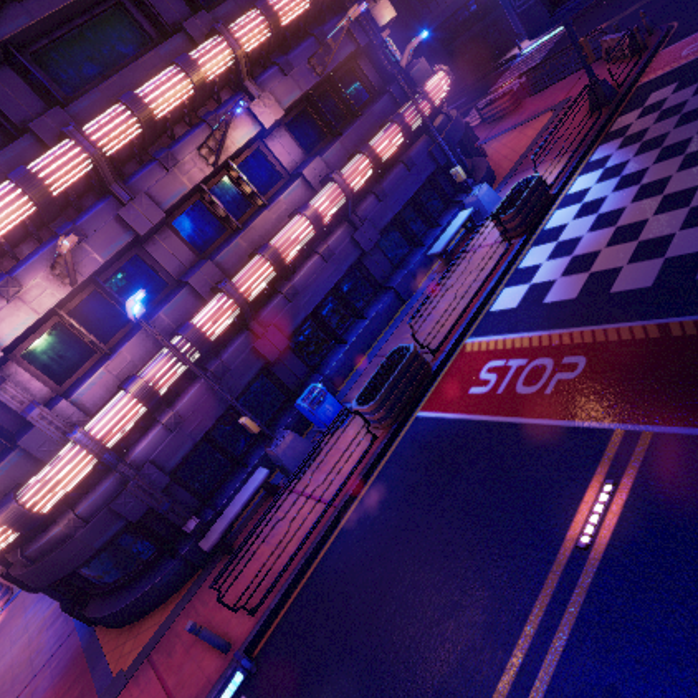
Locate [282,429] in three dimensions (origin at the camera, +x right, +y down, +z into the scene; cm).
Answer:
(-180, 228, 1500)

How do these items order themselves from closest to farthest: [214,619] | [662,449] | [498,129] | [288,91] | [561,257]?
1. [662,449]
2. [214,619]
3. [561,257]
4. [288,91]
5. [498,129]

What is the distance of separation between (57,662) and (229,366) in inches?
406

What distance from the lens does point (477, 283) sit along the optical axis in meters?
15.9

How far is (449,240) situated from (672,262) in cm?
843

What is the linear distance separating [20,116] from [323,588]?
12826mm

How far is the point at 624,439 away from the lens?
825 cm

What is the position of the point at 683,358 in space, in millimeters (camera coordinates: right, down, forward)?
(5814, 161, 8622)

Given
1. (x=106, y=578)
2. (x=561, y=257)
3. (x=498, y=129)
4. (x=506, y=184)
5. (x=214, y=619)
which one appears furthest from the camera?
(x=498, y=129)

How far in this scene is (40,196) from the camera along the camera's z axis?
12440 millimetres

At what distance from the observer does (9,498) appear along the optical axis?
12.2 metres

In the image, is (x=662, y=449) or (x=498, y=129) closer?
(x=662, y=449)

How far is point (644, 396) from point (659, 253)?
14.1 ft

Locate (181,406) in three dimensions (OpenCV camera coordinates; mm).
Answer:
(-4362, 1550, 14489)

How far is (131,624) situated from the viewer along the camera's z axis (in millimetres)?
14772

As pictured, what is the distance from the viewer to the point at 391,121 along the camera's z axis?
17.9 metres

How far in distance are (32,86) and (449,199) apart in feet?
44.0

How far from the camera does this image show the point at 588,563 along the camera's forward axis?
713 centimetres

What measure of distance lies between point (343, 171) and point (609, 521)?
13.0 meters

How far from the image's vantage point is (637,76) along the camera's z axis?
65.5ft

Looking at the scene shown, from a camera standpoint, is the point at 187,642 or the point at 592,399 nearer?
the point at 592,399

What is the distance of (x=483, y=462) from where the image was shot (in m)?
10.2

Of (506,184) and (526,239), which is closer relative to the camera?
(526,239)
